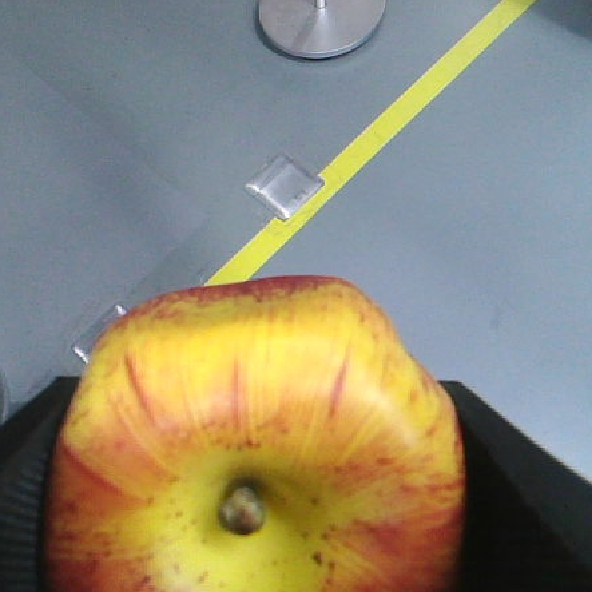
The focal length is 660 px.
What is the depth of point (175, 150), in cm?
137.9
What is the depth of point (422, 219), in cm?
123.4
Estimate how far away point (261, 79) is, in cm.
143.4
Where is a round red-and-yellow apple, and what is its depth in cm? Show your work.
Pixel: (258, 449)
Endpoints: (58, 440), (460, 440)
Apparent size = 460 - 58 = 402 px
True size ≈ 6.1 cm
Distance = focal length · true size / apparent size = 660 · 6.1 / 402 = 10.0 cm
